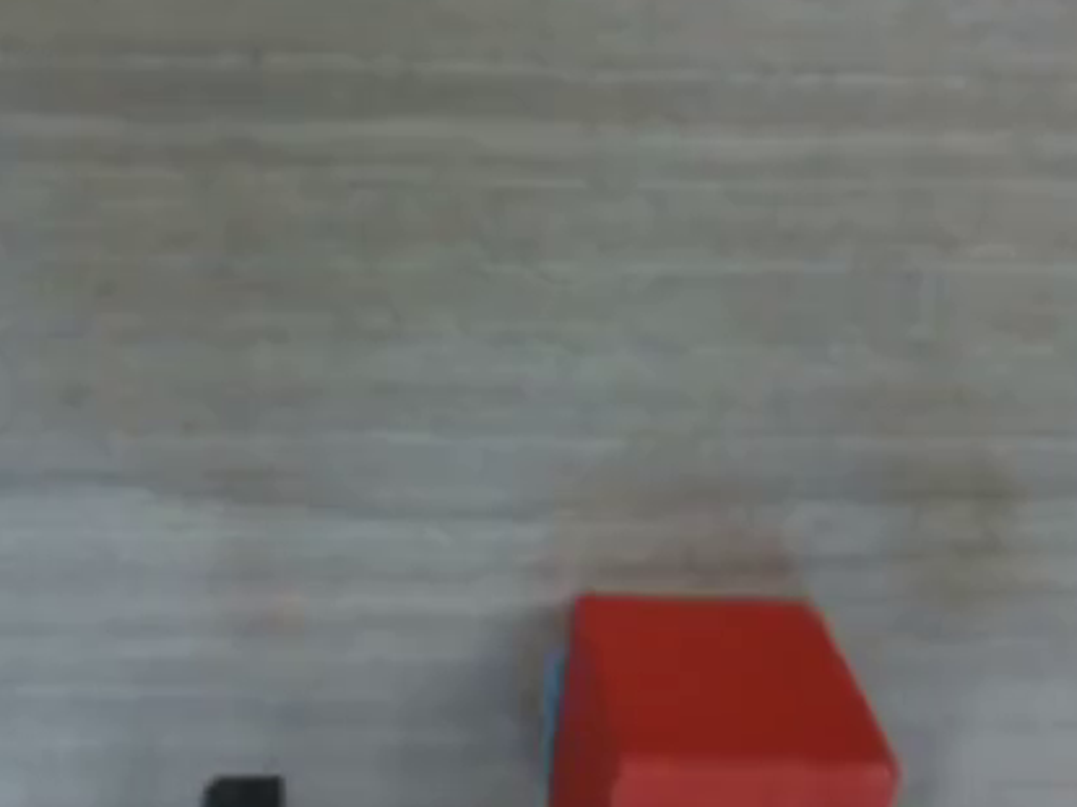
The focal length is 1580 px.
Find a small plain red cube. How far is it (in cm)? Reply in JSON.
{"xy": [727, 766], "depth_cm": 14.1}
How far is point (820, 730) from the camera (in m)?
0.145
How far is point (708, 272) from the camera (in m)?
0.151
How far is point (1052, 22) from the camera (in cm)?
14.3
